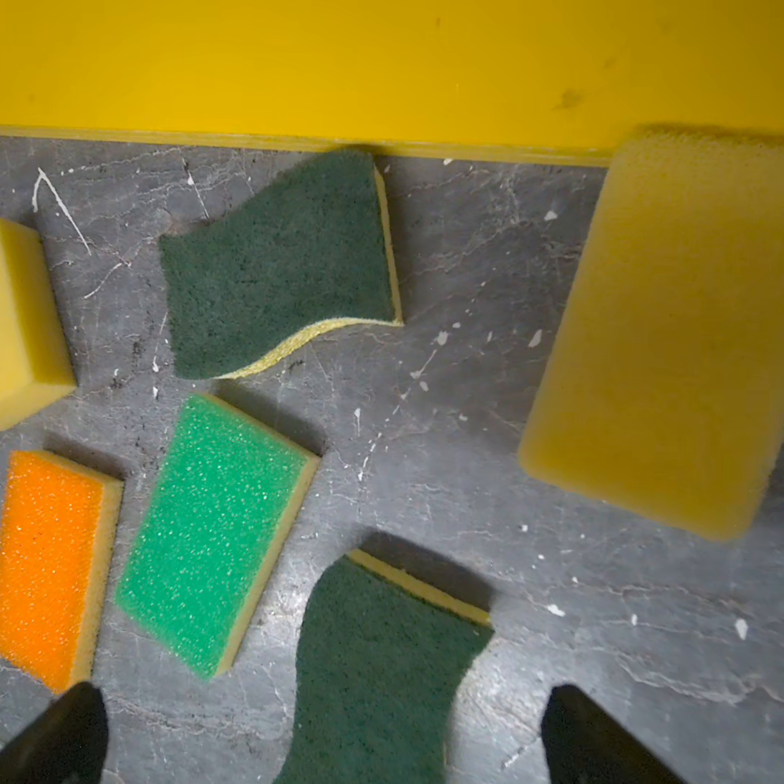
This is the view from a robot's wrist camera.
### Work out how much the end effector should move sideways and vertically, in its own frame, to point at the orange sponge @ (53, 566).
Left 5.9 inches, down 3.8 inches

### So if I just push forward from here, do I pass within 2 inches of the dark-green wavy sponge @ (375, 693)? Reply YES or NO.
NO

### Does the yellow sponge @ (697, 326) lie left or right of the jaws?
Right

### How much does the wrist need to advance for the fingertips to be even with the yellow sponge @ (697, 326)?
3.4 inches

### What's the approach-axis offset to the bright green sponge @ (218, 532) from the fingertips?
4.7 inches

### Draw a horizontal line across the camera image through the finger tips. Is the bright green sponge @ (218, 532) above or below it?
Above

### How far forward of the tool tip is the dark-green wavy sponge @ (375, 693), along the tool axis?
2.6 inches

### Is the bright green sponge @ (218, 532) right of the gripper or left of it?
Left

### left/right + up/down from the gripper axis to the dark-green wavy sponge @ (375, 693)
Right 0.8 inches, down 3.4 inches

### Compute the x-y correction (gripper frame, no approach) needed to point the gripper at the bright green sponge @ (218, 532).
Left 1.9 inches, down 2.1 inches

